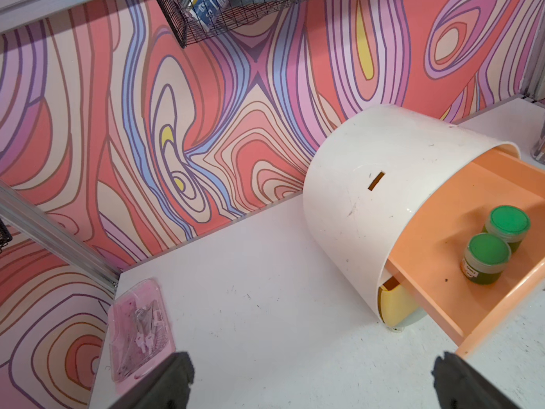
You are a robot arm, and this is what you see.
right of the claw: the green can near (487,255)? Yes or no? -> Yes.
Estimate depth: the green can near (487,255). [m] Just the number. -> 0.230
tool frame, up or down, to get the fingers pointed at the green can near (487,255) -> down
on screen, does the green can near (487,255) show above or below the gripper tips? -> Above.
